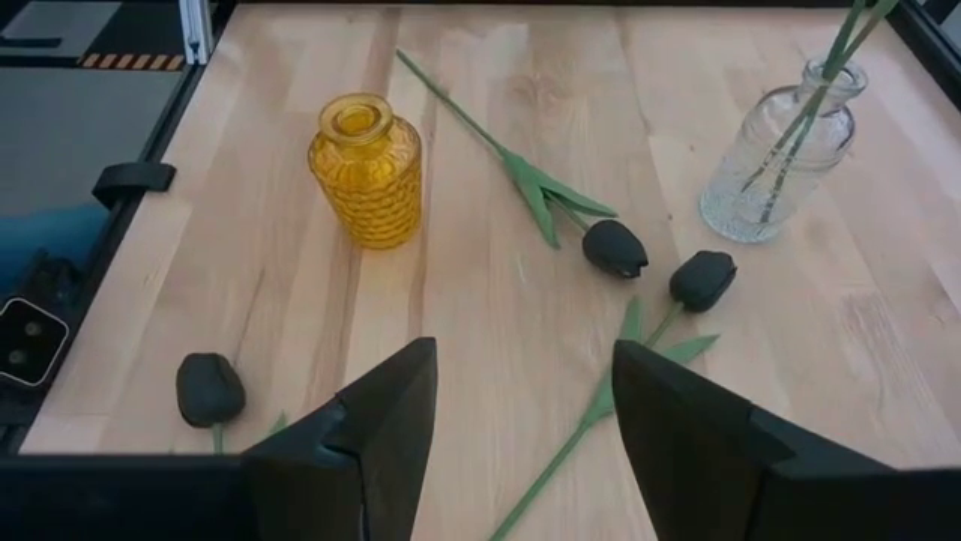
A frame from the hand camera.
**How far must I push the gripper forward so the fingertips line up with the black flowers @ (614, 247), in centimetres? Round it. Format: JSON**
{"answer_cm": 21}

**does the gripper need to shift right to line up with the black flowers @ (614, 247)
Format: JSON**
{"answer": true}

